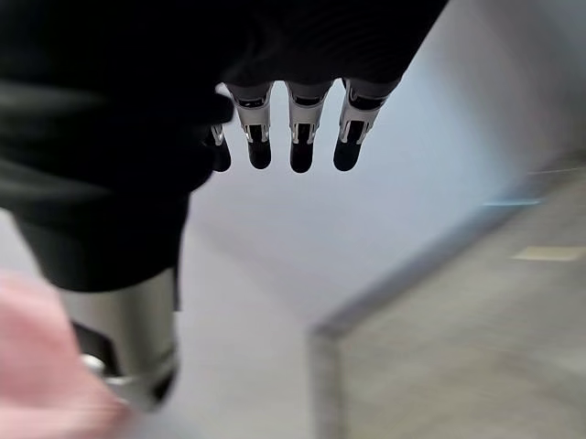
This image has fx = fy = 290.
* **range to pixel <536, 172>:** 87 cm
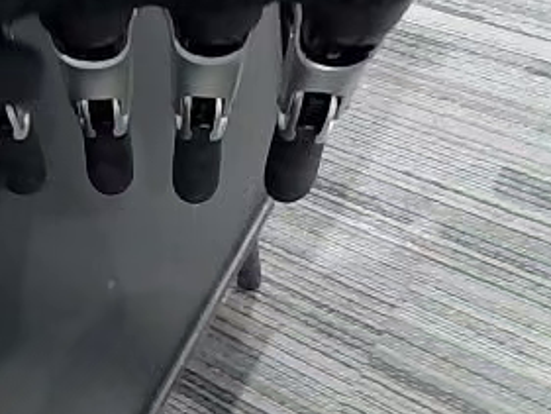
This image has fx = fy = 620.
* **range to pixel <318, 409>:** 55 cm
